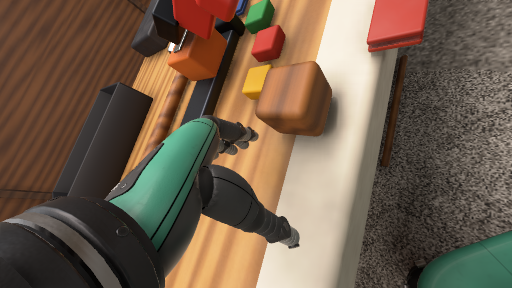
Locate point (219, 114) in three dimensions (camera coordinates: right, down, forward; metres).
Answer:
(-0.077, -0.062, 0.381)

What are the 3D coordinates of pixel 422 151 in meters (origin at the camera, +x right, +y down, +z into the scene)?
(0.820, 0.037, 0.888)

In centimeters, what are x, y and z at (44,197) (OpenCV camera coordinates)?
(-160.9, 40.7, 137.1)

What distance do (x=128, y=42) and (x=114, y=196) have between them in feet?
7.15

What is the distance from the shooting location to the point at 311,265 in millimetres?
195

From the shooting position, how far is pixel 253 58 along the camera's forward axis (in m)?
0.37

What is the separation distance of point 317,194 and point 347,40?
215 mm

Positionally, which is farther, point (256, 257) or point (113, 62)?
point (113, 62)

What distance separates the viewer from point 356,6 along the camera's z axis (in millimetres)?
260

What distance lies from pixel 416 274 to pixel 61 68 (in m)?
2.45

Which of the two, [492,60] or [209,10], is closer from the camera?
[209,10]

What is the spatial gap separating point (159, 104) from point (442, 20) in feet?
5.01

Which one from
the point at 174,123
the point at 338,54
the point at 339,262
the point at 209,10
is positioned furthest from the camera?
the point at 174,123

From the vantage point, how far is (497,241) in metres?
0.53

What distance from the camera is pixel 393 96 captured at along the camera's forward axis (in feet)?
3.38

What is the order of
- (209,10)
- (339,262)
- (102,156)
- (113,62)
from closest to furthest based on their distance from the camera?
1. (339,262)
2. (209,10)
3. (102,156)
4. (113,62)

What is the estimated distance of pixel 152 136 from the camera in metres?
0.47

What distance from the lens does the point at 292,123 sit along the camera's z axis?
0.669 feet

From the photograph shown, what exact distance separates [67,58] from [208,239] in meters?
1.96

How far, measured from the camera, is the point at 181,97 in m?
0.51

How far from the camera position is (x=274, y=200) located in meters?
0.24

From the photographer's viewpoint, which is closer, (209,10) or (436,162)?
(209,10)

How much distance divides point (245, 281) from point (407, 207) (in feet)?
3.19
